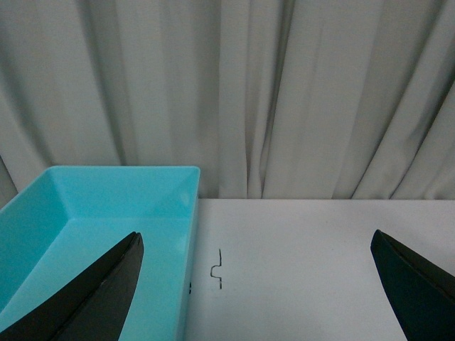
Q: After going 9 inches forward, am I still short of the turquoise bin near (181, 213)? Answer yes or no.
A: yes
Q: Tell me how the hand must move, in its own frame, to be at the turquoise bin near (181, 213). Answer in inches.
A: left by 3.5 inches, then down by 9.3 inches, then forward by 12.5 inches
